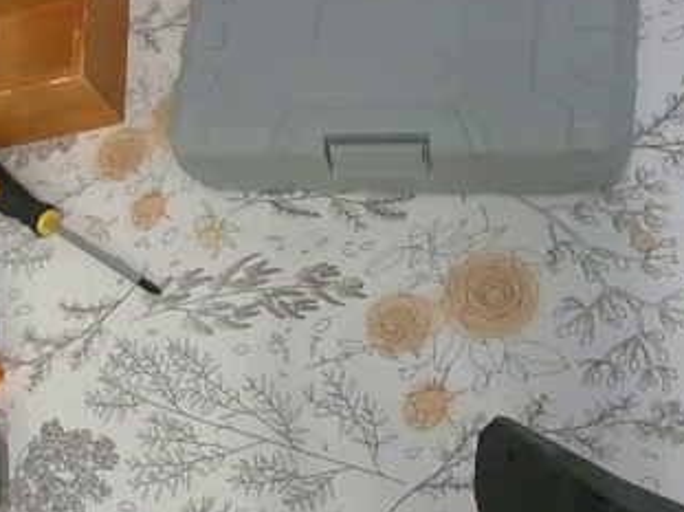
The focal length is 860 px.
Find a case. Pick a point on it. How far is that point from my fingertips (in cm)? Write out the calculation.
Where the fingertips would meet: pixel (226, 438), depth ≈ 14.9 cm
Case: pixel (410, 47), depth ≈ 36.2 cm
Forward = object depth - fingertip depth = 36.2 - 14.9 = 21.3 cm
Right of the fingertips ≈ 7.7 cm
Down from the fingertips ≈ -13.8 cm
Distance = sqrt(forward^2 + right^2 + down^2) = sqrt(21.3^2 + 7.7^2 + (-13.8)^2) = 26.5 cm
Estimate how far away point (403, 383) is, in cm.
37.2
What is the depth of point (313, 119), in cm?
36.7
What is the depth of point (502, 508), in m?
0.133
